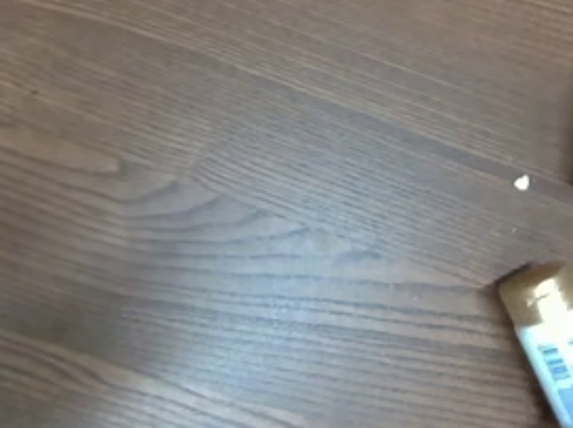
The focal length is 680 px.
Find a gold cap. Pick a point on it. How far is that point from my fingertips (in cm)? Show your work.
Where the fingertips would meet: at (254, 400), depth: about 9.5 cm
Gold cap: at (538, 294), depth: about 44.8 cm
Ahead = object depth - fingertip depth = 44.8 - 9.5 = 35.3 cm
Right of the fingertips: about 18.4 cm
Down from the fingertips: about 5.5 cm
Total distance = sqrt(ahead^2 + right^2 + down^2) = sqrt(35.3^2 + 18.4^2 + 5.5^2) = 40.2 cm
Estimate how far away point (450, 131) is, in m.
0.50
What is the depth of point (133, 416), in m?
0.42
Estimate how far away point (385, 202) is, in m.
0.48
